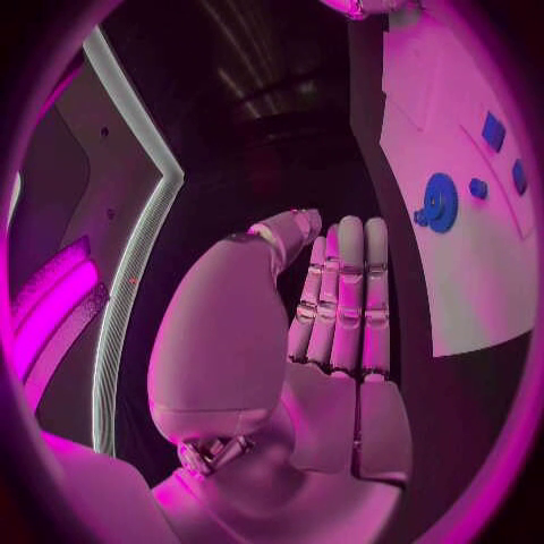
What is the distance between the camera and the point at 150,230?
1296 millimetres

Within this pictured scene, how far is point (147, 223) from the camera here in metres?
1.27

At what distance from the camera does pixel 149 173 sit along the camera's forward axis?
1229mm

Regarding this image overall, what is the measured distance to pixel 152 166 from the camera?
1249mm

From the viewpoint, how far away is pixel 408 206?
0.676ft

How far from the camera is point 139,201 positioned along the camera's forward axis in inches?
46.35

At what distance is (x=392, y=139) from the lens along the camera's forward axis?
0.697 feet

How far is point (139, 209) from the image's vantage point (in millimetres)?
1186

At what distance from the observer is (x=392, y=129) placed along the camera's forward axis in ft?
0.66
